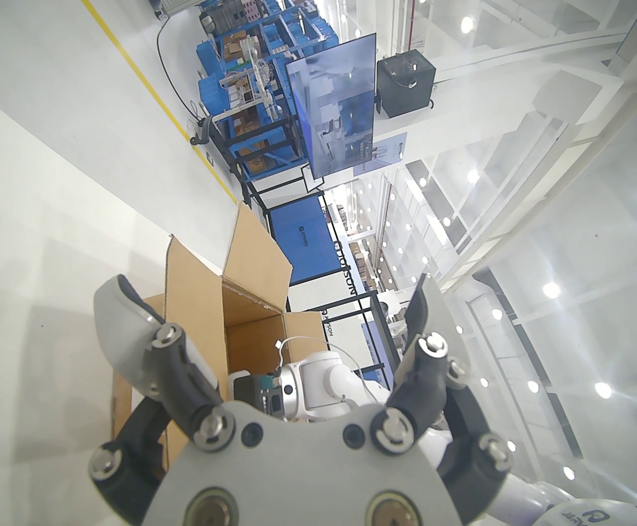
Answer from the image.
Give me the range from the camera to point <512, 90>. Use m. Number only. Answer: 2.975
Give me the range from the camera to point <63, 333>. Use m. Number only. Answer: 0.249
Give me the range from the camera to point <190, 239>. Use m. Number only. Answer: 1.736
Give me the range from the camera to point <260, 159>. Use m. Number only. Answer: 3.248
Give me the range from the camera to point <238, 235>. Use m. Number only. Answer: 0.346
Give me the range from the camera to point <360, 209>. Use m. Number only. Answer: 5.992
